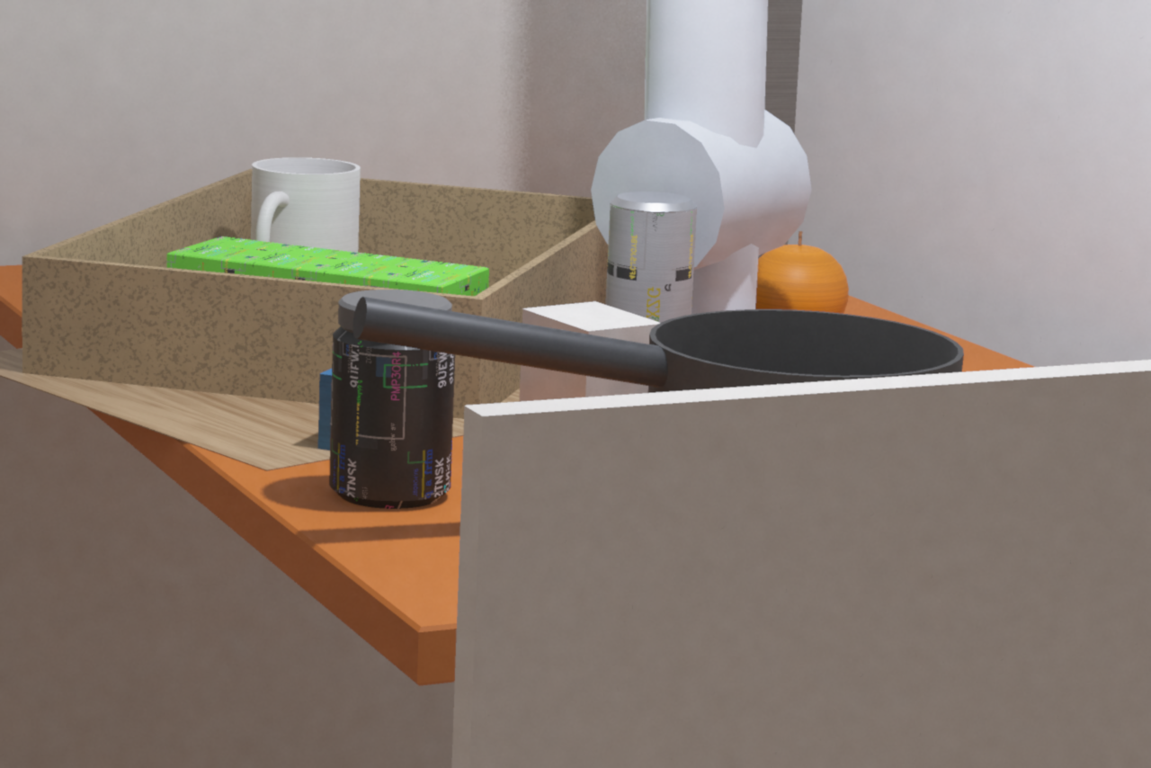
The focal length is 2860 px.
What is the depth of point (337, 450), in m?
1.539
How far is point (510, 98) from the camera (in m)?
2.345
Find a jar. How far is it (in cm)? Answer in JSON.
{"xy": [389, 414], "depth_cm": 151.9}
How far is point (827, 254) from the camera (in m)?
1.993
